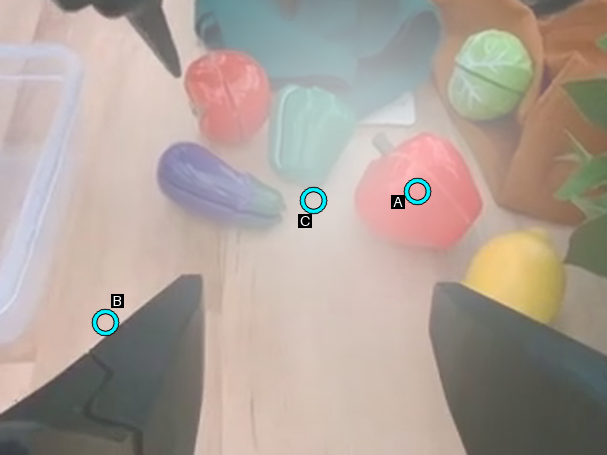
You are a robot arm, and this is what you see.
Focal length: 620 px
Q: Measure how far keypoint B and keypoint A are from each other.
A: Roughly 17.1 cm.
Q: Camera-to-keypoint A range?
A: Roughly 30.9 cm.
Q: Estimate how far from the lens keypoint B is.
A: Roughly 31.3 cm.
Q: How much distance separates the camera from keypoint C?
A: Roughly 35.6 cm.
